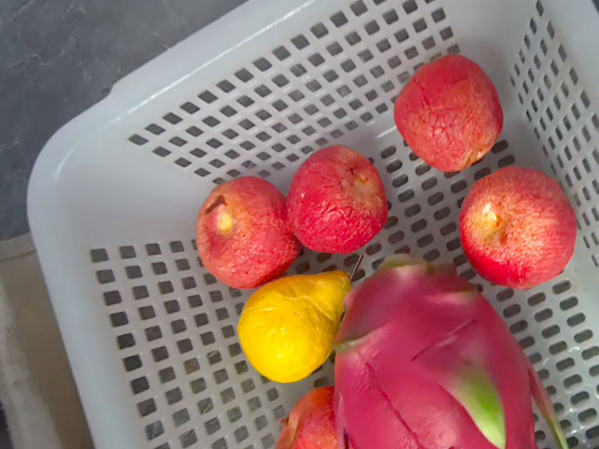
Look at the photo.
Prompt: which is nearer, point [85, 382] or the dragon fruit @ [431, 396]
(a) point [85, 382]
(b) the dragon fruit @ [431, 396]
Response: (b) the dragon fruit @ [431, 396]

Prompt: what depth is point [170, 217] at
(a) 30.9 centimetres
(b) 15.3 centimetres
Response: (a) 30.9 centimetres

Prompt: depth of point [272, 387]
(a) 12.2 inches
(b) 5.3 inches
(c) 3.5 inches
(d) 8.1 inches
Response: (a) 12.2 inches

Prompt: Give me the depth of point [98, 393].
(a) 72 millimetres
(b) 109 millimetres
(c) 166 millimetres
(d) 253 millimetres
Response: (d) 253 millimetres

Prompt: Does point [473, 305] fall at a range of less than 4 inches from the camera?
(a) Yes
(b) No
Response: (b) No

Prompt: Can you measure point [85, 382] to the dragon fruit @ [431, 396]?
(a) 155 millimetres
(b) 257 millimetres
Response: (a) 155 millimetres

